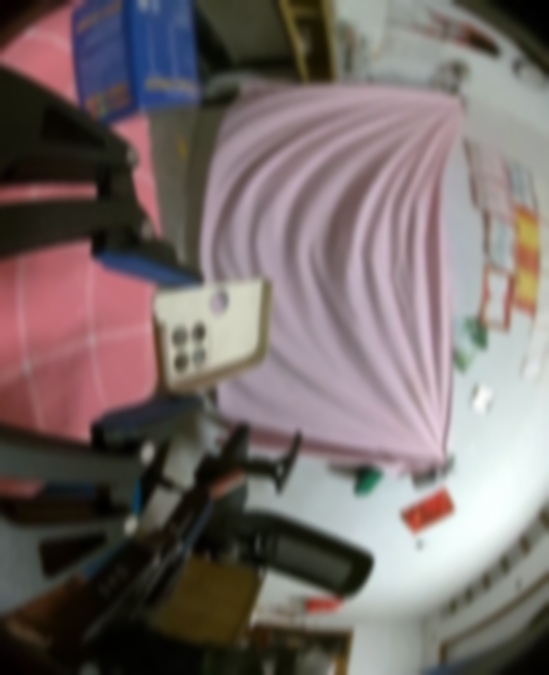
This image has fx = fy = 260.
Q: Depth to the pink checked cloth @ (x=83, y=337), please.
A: Approx. 22.4 cm.
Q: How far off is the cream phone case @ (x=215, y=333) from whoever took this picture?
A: Approx. 12.0 cm.
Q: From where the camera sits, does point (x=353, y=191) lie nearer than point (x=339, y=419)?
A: Yes.
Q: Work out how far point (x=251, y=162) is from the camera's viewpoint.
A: Approx. 86.9 cm.
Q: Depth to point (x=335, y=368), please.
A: Approx. 102.2 cm.
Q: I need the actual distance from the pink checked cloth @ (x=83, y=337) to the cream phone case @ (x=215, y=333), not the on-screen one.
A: Approx. 19.4 cm.
